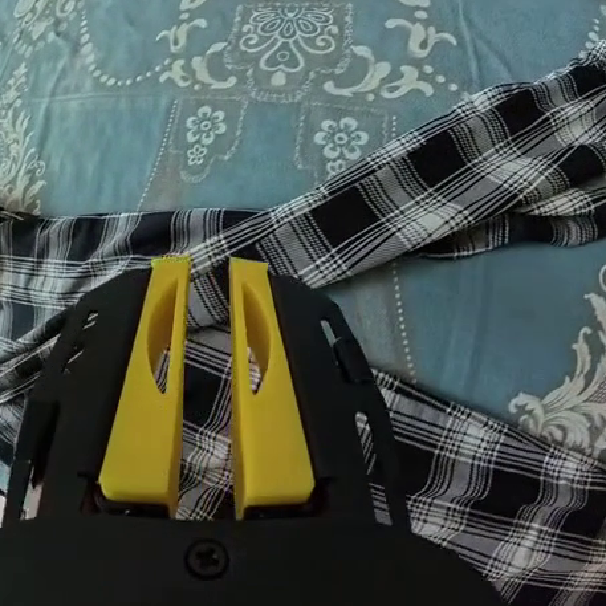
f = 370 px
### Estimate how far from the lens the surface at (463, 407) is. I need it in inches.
about 10.8 inches

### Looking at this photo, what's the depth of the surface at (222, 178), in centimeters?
about 33.3 centimeters

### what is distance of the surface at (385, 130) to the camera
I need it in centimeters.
about 31.0 centimeters

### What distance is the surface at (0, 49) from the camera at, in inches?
about 17.3 inches

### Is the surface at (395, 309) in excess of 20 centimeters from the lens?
yes

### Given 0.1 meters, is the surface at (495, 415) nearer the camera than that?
no

